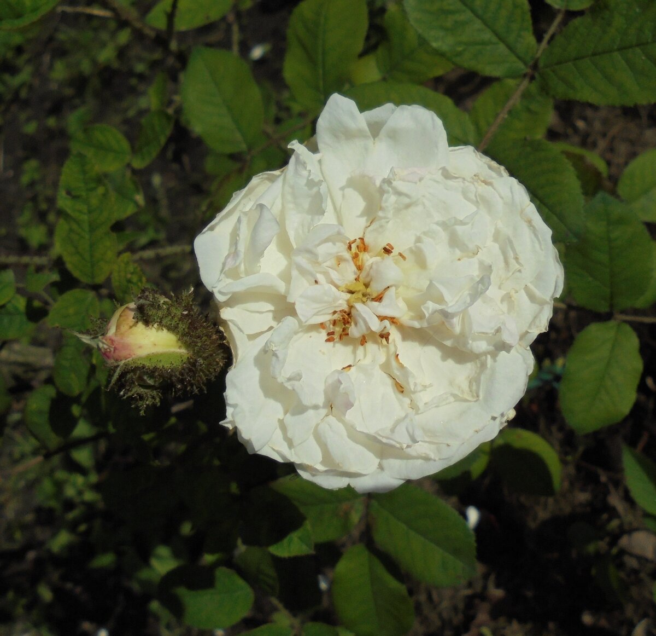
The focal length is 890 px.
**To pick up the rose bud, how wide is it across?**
2.1 cm

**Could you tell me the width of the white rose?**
6.8 cm

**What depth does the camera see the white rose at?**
18.6 cm

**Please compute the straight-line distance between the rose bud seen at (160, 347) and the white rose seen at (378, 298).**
4.7 cm

